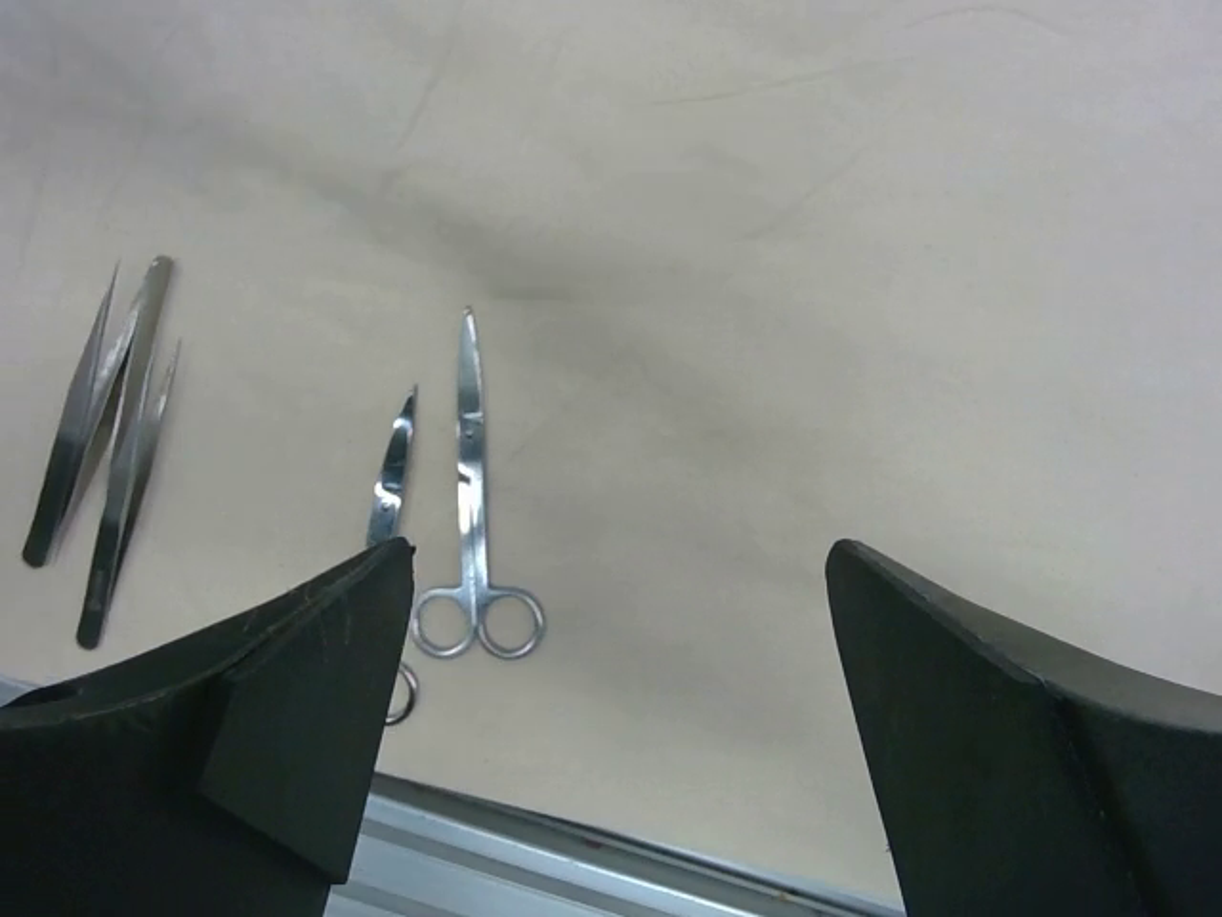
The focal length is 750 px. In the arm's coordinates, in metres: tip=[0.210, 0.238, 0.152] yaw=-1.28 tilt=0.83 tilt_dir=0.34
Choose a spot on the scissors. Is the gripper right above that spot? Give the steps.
Scissors: at (472, 593)
Going straight down, the gripper lands at: (646, 499)
Error right in the image ≈ -0.068 m
Error up in the image ≈ -0.037 m
Image right, in the arm's axes = (cos(yaw), sin(yaw)) = (cos(-1.28), sin(-1.28)) = (0.287, -0.958)
Image up, in the arm's axes = (-sin(yaw), cos(yaw)) = (0.958, 0.287)
Move = error right * image right + error up * image up = -0.068 * (0.287, -0.958) + (-0.037) * (0.958, 0.287) = (-0.055, 0.055) m
New position = tip + move = (0.210, 0.238) + (-0.055, 0.055) = (0.155, 0.293) m
Distance to move = sqrt((-0.055)^2 + 0.055^2) = 0.078 m
Lined up (within 0.02 m)? 0.078 >= 0.02, so no
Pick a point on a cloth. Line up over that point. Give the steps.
Cloth: at (816, 276)
Going straight down, the gripper lands at: (646, 499)
Error right in the image ≈ 0.062 m
Error up in the image ≈ 0.083 m
Image right, in the arm's axes = (cos(yaw), sin(yaw)) = (cos(-1.28), sin(-1.28)) = (0.287, -0.958)
Image up, in the arm's axes = (-sin(yaw), cos(yaw)) = (0.958, 0.287)
Move = error right * image right + error up * image up = 0.062 * (0.287, -0.958) + 0.083 * (0.958, 0.287) = (0.097, -0.036) m
New position = tip + move = (0.210, 0.238) + (0.097, -0.036) = (0.307, 0.202) m
Distance to move = sqrt(0.097^2 + (-0.036)^2) = 0.103 m
Lined up to begin with (within 0.02 m)? 0.103 >= 0.02, so no
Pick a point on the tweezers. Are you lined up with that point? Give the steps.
Tweezers: at (117, 377)
Going straight down, the gripper lands at: (646, 499)
Error right in the image ≈ -0.205 m
Error up in the image ≈ 0.048 m
Image right, in the arm's axes = (cos(yaw), sin(yaw)) = (cos(-1.28), sin(-1.28)) = (0.287, -0.958)
Image up, in the arm's axes = (-sin(yaw), cos(yaw)) = (0.958, 0.287)
Move = error right * image right + error up * image up = -0.205 * (0.287, -0.958) + 0.048 * (0.958, 0.287) = (-0.013, 0.210) m
New position = tip + move = (0.210, 0.238) + (-0.013, 0.210) = (0.197, 0.448) m
Distance to move = sqrt((-0.013)^2 + 0.210^2) = 0.210 m
Lined up (within 0.02 m)? 0.210 >= 0.02, so no
